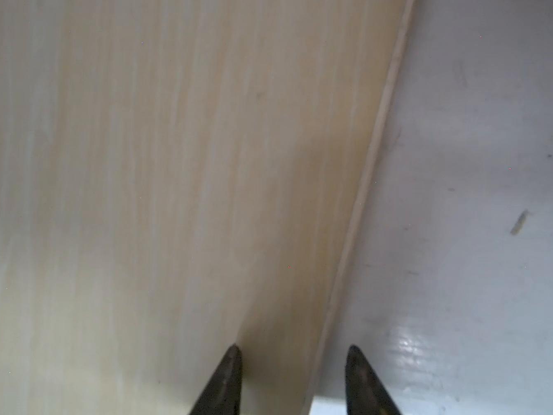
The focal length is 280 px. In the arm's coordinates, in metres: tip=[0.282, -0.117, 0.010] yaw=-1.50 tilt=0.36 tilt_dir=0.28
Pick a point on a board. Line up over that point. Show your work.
Board: pixel (143, 113)
Going straight down, the gripper lands at: (292, 359)
Offset right in the picture ≈ -0.045 m
Offset up in the picture ≈ 0.077 m
Picture right, in the arm's axes = (cos(yaw), sin(yaw)) = (cos(-1.50), sin(-1.50)) = (0.071, -0.997)
Picture up, in the arm's axes = (-sin(yaw), cos(yaw)) = (0.997, 0.071)
Move = offset right × picture right + offset up × picture up = -0.045 × (0.071, -0.997) + 0.077 × (0.997, 0.071) = (0.074, 0.050) m
Goal = tip + move = (0.282, -0.117) + (0.074, 0.050) = (0.356, -0.067) m
Length of the move = √(0.074² + 0.050²) = 0.089 m
Lined up to begin with (within 0.02 m)? 0.089 ≥ 0.02, so no
